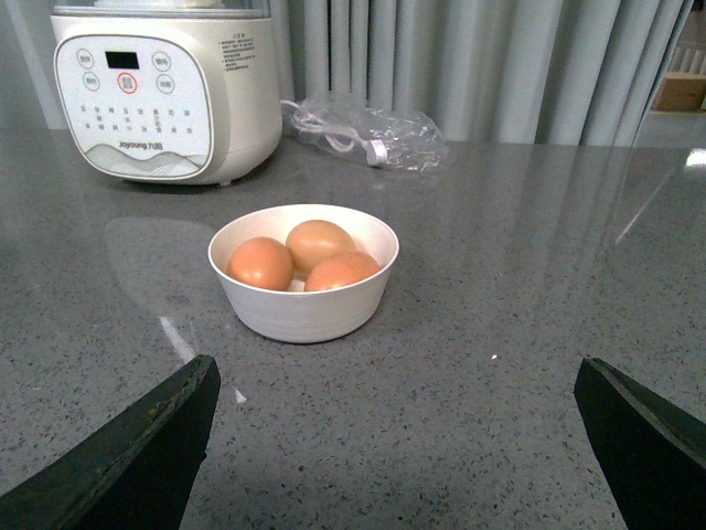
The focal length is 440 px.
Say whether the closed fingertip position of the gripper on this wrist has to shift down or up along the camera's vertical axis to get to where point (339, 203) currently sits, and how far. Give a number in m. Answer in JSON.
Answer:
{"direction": "up", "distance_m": 0.092}

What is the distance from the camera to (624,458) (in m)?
0.08

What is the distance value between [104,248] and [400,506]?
1.045 feet

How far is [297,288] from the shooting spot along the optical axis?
29.6cm

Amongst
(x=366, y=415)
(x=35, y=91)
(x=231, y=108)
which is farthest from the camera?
(x=35, y=91)

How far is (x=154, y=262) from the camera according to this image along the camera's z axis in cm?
35.1

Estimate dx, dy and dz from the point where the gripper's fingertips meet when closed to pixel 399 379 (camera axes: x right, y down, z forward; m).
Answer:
(0.017, 0.038, 0.143)

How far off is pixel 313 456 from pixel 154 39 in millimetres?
374

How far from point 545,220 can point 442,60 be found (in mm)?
351

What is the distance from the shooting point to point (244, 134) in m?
0.46

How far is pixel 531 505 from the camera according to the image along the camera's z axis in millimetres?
181

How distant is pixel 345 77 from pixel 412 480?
0.60 metres

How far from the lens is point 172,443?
0.08 metres

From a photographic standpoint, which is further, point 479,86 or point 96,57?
point 479,86

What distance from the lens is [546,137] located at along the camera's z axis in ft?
2.33

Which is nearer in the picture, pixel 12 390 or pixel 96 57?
pixel 12 390

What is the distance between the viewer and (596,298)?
1.034 feet

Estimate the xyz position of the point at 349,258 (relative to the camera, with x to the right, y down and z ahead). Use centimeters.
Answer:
(-0.3, -0.7, 26.8)

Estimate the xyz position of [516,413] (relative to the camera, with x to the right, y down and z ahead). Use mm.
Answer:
(83, 73, 223)

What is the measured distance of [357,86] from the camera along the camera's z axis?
0.66 m

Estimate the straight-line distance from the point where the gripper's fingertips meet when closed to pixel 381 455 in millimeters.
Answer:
119

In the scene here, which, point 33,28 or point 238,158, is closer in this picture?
point 238,158

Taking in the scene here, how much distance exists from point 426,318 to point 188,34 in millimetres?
326

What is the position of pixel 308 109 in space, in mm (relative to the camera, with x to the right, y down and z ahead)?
(-69, -243, 663)

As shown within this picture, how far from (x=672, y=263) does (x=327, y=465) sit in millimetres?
336

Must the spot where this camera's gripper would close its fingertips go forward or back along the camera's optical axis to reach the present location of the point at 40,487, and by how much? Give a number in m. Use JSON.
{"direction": "back", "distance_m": 0.039}

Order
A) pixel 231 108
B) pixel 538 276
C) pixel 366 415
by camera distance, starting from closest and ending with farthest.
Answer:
1. pixel 366 415
2. pixel 538 276
3. pixel 231 108
